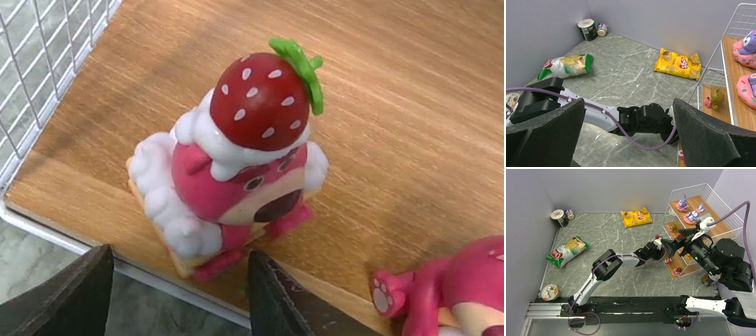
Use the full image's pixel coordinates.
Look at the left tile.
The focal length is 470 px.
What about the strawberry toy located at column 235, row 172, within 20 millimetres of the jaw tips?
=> No
